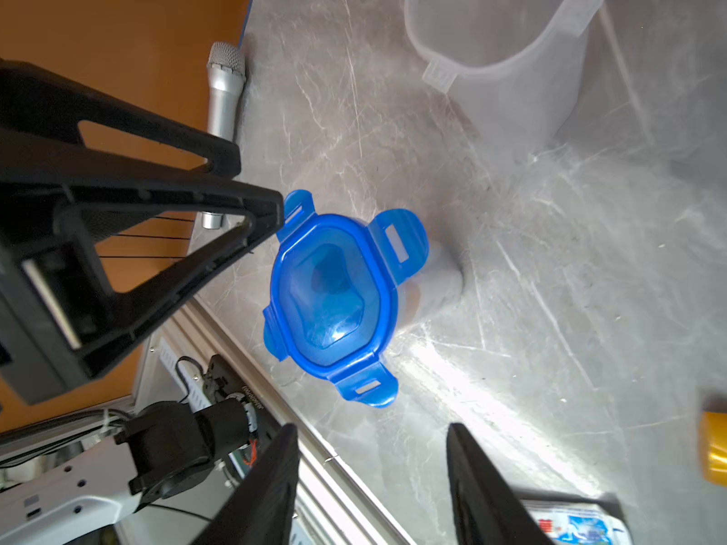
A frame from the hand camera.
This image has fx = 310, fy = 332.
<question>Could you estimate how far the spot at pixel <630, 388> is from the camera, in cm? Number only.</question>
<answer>21.0</answer>
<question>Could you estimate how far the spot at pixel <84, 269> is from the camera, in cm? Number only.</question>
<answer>8.1</answer>
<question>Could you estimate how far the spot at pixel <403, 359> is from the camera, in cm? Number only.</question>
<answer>30.6</answer>
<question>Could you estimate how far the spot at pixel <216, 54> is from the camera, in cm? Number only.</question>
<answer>39.3</answer>
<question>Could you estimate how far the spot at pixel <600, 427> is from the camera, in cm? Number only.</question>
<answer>22.0</answer>
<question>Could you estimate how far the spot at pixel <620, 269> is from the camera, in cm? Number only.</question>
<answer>21.1</answer>
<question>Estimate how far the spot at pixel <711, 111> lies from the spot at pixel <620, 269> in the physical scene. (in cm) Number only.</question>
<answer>10.2</answer>
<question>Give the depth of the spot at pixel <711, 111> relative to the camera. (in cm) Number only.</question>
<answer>18.3</answer>
